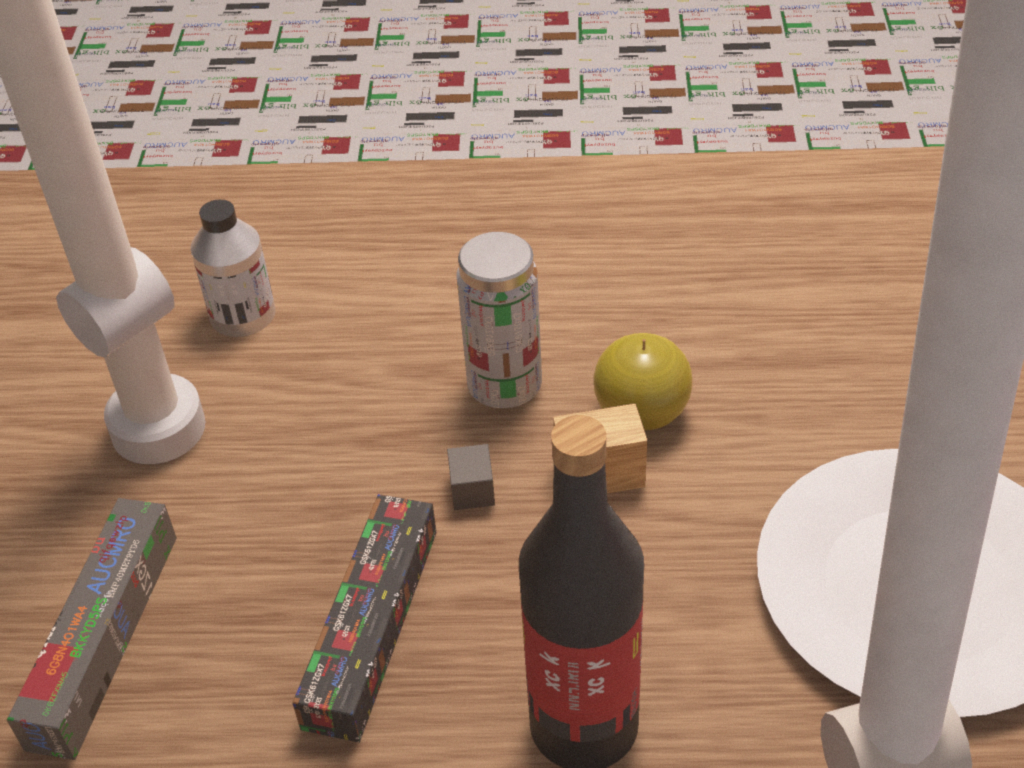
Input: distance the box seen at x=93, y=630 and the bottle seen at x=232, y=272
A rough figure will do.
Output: They're about 349 mm apart.
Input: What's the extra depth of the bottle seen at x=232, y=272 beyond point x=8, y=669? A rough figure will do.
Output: Roughly 179 mm.
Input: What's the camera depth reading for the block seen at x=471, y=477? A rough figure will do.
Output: Estimated at 1109 mm.
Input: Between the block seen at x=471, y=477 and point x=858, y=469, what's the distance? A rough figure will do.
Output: It's about 304 mm.
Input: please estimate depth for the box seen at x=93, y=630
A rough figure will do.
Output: 1012 mm.
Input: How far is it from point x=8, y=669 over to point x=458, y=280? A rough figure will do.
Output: 445 mm or so.
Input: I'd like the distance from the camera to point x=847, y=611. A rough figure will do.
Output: Roughly 1041 mm from the viewpoint.
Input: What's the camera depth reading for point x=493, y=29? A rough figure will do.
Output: I'd estimate 3020 mm.
